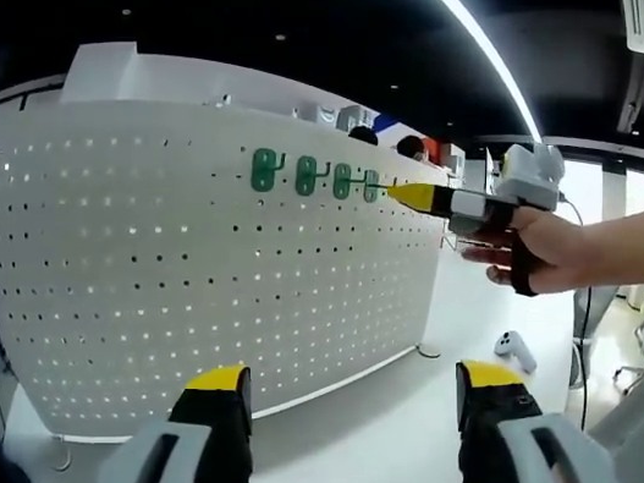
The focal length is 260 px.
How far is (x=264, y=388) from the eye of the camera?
29.5cm

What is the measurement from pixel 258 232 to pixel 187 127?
129 mm

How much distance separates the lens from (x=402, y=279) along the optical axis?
0.421m

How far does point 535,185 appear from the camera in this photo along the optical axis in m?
0.185

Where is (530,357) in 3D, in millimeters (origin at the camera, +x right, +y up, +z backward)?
(418, -239, -357)

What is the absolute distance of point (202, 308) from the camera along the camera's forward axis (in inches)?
9.34

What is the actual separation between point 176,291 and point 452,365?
1.610 ft

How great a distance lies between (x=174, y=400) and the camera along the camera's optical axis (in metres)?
0.222

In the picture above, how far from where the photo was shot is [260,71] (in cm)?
244.8

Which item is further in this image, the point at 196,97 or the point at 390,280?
the point at 196,97

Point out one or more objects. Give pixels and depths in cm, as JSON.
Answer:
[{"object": "pale worktop", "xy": [373, 438], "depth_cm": 26.2}, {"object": "white perforated panel", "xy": [202, 279], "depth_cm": 23.4}]

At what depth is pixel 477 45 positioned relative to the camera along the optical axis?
1.744 m

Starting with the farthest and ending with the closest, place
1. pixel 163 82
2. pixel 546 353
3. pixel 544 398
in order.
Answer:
pixel 163 82 > pixel 546 353 > pixel 544 398

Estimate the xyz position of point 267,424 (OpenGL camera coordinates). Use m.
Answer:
(-0.082, -0.244, -0.280)

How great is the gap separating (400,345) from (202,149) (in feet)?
1.520

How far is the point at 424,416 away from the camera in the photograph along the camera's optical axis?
297mm

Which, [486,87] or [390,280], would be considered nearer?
[390,280]

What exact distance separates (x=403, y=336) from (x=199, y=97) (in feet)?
9.150
